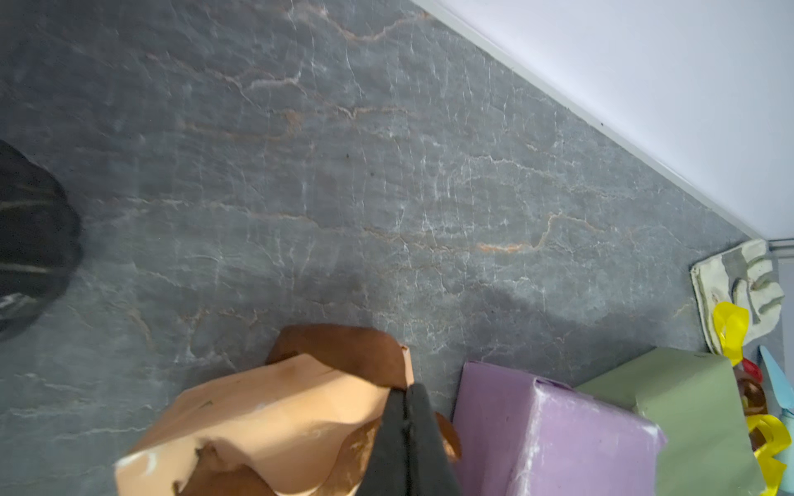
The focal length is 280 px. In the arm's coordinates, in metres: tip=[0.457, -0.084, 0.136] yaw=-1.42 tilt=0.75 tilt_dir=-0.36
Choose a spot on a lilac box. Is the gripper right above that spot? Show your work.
Lilac box: pixel (547, 441)
Spot straight below the gripper: (333, 346)
Gap right in the picture ≈ 0.114 m
Gap up in the picture ≈ -0.048 m
Picture right, in the arm's axes = (cos(yaw), sin(yaw)) = (cos(-1.42), sin(-1.42)) = (0.150, -0.989)
Picture up, in the arm's axes = (-sin(yaw), cos(yaw)) = (0.989, 0.150)
Move = gap right × picture right + gap up × picture up = 0.114 × (0.150, -0.989) + (-0.048) × (0.989, 0.150) = (-0.030, -0.120) m
New position = tip + move = (0.457, -0.084) + (-0.030, -0.120) = (0.427, -0.204) m
Distance to move = √((-0.030)² + (-0.120)²) = 0.124 m
Lined up (within 0.02 m)? 0.124 ≥ 0.02, so no
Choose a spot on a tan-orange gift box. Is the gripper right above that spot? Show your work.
Tan-orange gift box: pixel (279, 414)
Spot straight below the gripper: (333, 346)
Gap right in the picture ≈ -0.036 m
Gap up in the picture ≈ -0.011 m
Picture right, in the arm's axes = (cos(yaw), sin(yaw)) = (cos(-1.42), sin(-1.42)) = (0.150, -0.989)
Picture up, in the arm's axes = (-sin(yaw), cos(yaw)) = (0.989, 0.150)
Move = gap right × picture right + gap up × picture up = -0.036 × (0.150, -0.989) + (-0.011) × (0.989, 0.150) = (-0.016, 0.034) m
New position = tip + move = (0.457, -0.084) + (-0.016, 0.034) = (0.441, -0.050) m
Distance to move = √((-0.016)² + 0.034²) = 0.038 m
Lined up (within 0.02 m)? 0.038 ≥ 0.02, so no
